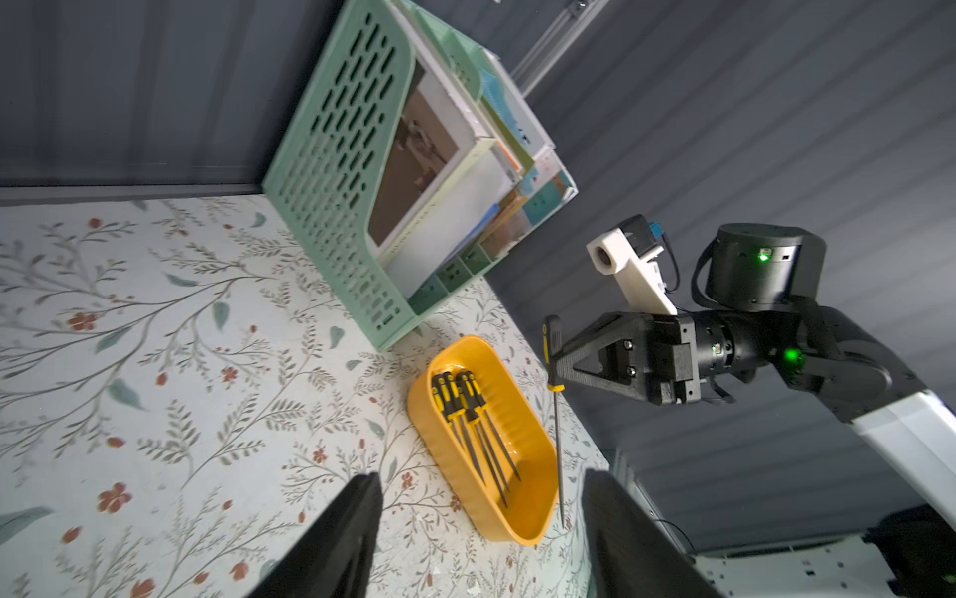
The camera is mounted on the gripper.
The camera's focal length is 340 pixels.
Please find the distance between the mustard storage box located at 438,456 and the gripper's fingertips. roughly 13.4 in
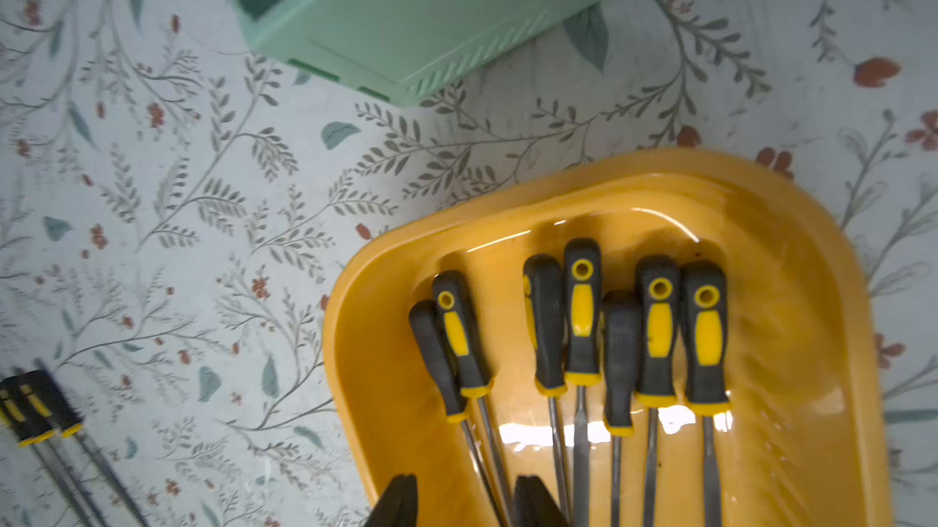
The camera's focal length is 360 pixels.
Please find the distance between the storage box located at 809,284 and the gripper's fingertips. roughly 4.2 in
